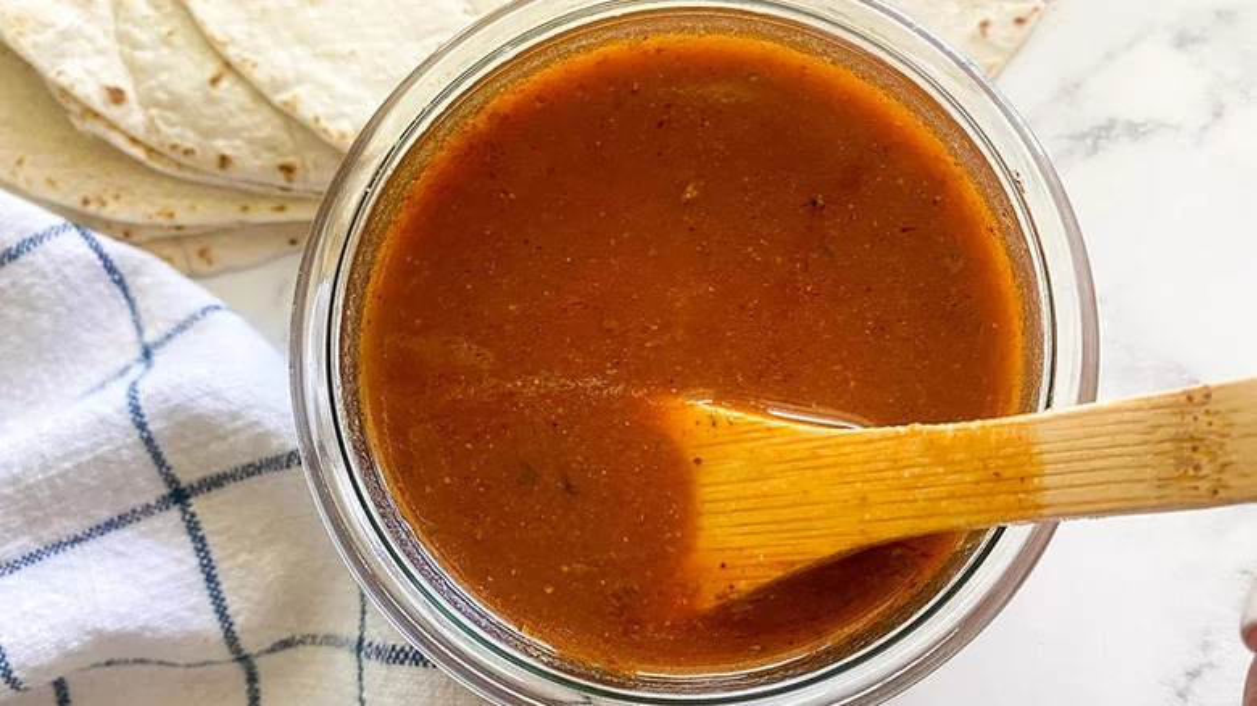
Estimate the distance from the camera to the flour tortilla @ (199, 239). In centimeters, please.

37

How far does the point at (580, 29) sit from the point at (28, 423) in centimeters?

12

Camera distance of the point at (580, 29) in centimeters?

33

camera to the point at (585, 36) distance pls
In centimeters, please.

33

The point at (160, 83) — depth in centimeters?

36

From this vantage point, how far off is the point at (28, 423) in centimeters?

36

